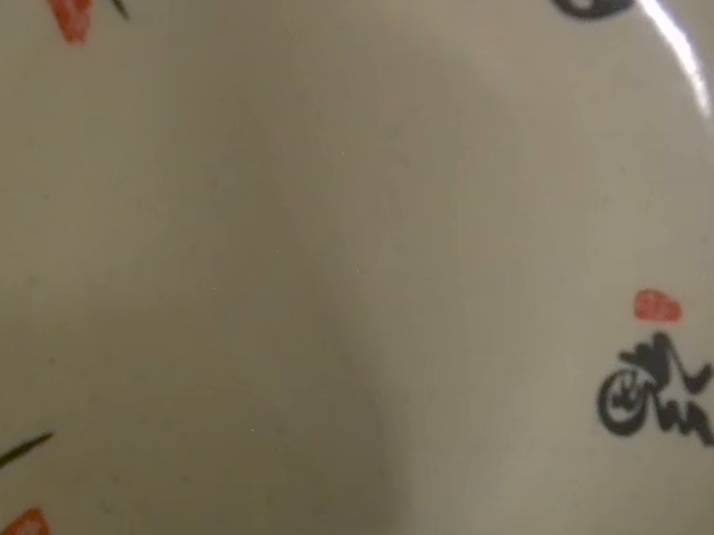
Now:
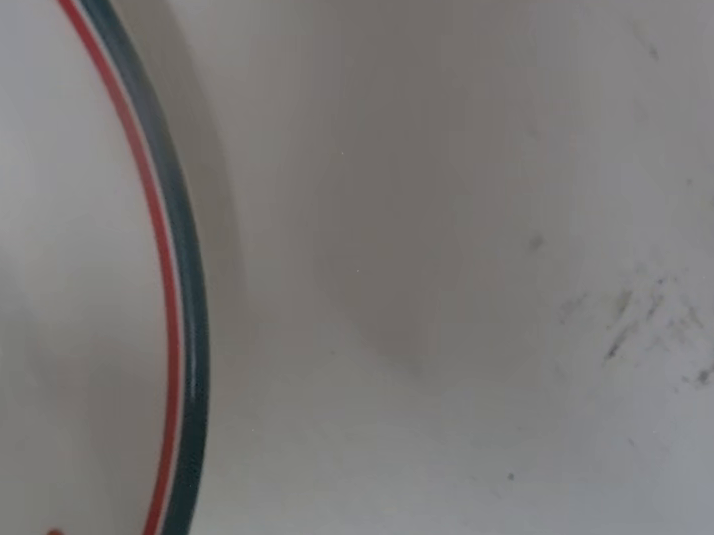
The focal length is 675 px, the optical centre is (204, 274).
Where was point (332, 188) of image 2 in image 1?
out of view
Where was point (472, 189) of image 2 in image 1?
out of view
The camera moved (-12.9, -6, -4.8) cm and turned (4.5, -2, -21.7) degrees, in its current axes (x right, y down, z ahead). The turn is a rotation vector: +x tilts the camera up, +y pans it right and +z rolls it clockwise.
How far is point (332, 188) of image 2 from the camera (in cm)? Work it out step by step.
Same point in image 1: out of view, so can't triangulate
Depth ≈ 11.9 cm
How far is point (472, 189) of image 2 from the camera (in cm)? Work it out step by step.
Same point in image 1: out of view, so can't triangulate
Depth ≈ 12.3 cm
